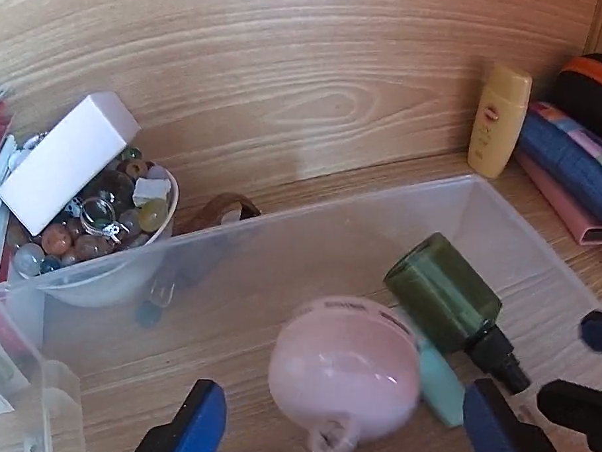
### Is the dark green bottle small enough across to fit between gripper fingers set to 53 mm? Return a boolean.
True

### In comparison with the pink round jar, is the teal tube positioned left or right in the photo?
Right

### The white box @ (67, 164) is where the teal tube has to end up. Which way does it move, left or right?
Left

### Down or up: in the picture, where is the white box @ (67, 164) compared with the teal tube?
Up

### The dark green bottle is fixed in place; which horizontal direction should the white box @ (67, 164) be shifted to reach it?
Right

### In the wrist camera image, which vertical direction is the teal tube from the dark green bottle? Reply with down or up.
Down

